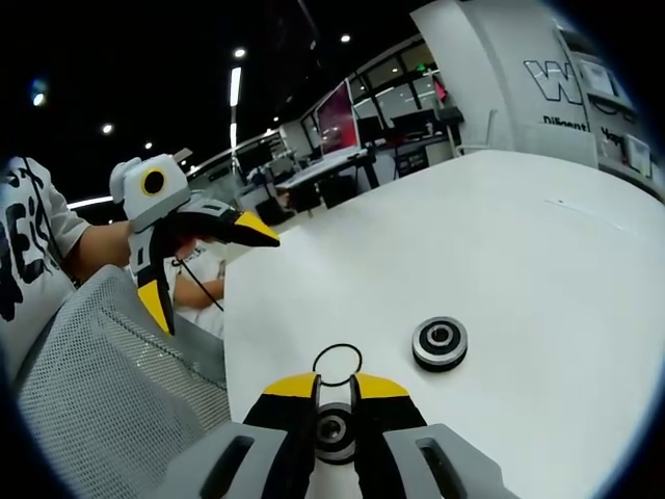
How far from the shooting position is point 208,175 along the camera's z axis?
4024 mm

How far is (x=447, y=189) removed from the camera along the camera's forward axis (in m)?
0.435

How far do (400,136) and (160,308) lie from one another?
8.685ft

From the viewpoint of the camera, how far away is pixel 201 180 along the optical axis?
13.152 ft

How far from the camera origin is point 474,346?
136 mm

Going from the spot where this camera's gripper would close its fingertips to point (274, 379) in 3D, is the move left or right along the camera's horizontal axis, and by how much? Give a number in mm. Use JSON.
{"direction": "left", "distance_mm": 58}

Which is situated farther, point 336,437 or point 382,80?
point 382,80

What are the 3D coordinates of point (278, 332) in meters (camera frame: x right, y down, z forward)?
(-0.062, 0.074, 0.230)

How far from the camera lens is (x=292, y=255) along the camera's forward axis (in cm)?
39.6

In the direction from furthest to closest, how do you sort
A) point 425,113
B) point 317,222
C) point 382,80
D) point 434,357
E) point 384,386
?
point 382,80 → point 425,113 → point 317,222 → point 434,357 → point 384,386

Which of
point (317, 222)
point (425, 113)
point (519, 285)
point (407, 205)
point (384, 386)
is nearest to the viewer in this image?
point (384, 386)

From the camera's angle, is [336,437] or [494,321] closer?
[336,437]

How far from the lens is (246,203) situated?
11.006 feet

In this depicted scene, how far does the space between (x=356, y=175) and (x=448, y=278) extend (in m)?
2.131

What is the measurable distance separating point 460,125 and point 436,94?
0.425m

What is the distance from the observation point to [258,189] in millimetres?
3316

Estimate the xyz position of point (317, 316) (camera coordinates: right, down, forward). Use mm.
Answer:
(-18, 55, 232)

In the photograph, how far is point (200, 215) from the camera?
0.610 feet

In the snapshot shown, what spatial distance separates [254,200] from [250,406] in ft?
11.950

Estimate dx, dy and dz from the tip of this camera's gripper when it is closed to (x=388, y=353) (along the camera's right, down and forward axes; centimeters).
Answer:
(3.9, 1.0, 3.8)

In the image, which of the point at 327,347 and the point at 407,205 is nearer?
the point at 327,347

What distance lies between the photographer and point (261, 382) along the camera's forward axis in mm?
176

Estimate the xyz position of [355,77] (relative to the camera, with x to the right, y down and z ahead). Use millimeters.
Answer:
(399, -3523, 2997)

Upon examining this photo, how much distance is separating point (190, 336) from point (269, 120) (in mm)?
5191

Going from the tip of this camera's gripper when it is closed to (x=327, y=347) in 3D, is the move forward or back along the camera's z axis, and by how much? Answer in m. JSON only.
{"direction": "forward", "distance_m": 0.065}

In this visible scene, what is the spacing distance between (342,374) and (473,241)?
0.745 ft

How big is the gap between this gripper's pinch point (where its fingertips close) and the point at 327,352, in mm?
63
